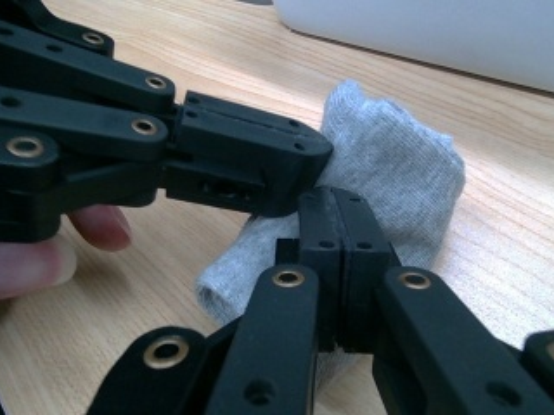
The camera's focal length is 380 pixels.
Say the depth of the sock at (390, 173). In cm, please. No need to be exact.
9 cm
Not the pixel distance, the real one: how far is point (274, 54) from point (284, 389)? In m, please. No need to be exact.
0.20 m
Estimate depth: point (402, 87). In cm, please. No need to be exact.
17 cm
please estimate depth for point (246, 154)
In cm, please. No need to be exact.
9 cm
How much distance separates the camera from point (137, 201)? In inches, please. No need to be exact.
4 in
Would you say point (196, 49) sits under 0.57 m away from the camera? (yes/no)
Yes
